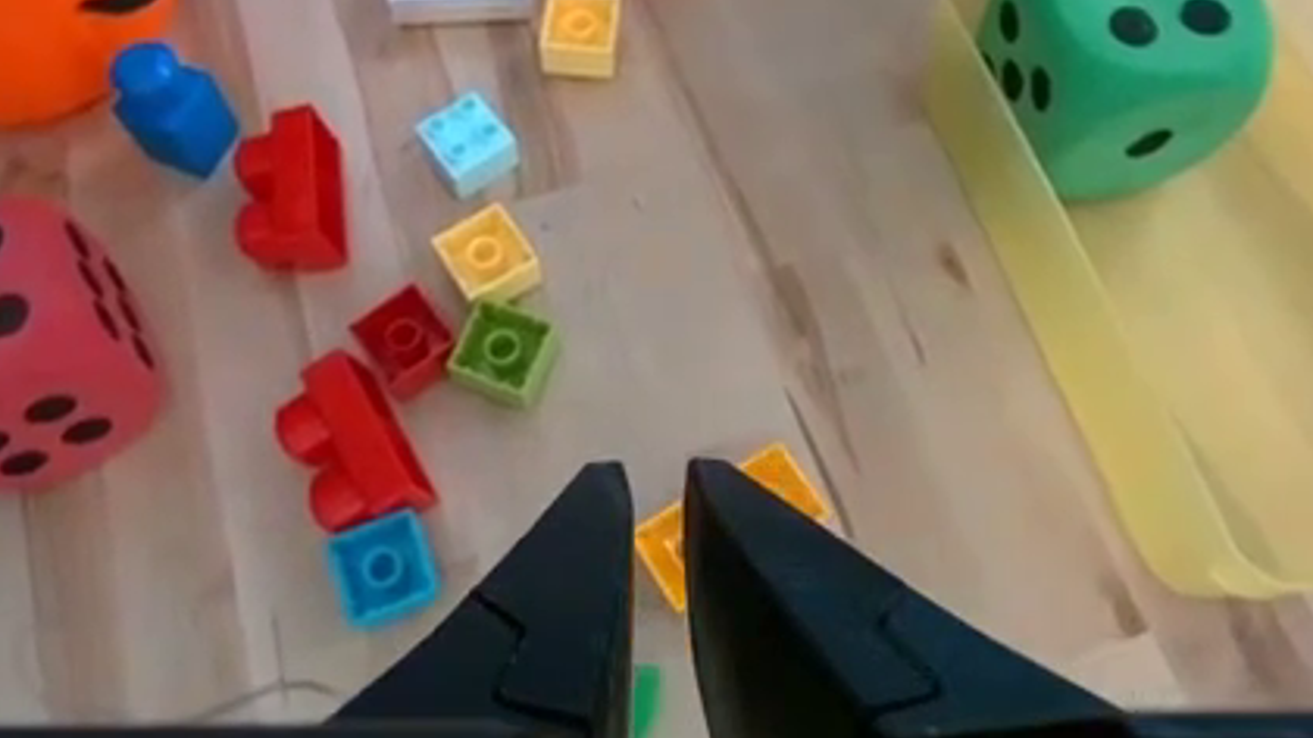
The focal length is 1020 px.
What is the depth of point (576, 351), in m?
0.41
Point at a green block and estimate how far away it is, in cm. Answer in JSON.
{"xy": [504, 351], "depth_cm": 39.3}
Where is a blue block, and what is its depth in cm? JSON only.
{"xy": [170, 104], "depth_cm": 41.0}
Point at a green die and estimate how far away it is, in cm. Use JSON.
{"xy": [1123, 39], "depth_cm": 35.1}
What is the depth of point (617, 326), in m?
0.41
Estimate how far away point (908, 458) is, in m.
0.38
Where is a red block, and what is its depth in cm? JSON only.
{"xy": [289, 223], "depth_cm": 40.2}
